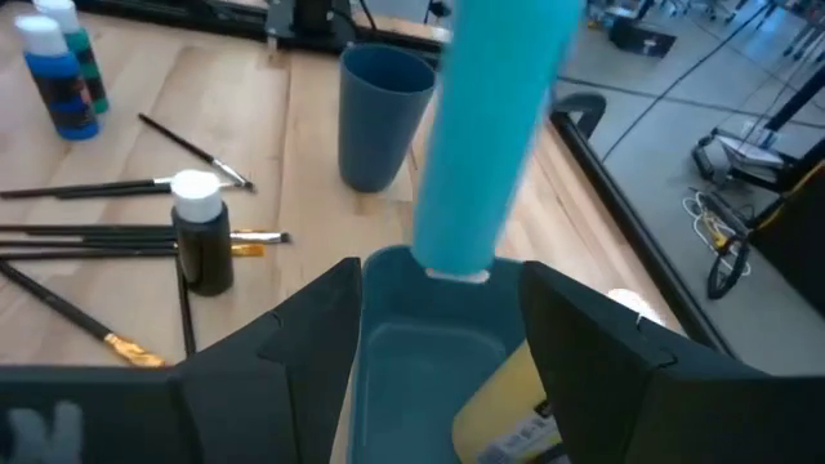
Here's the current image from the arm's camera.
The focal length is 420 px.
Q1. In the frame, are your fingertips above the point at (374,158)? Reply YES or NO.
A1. NO

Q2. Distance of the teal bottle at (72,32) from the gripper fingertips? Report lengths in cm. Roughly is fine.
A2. 44

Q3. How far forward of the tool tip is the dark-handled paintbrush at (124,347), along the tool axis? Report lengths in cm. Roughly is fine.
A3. 13

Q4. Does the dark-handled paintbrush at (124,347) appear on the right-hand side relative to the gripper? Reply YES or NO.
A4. NO

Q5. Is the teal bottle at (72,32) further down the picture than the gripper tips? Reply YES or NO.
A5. NO

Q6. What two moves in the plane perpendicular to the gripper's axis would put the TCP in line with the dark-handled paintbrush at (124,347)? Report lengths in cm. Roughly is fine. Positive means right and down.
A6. [-20, 11]

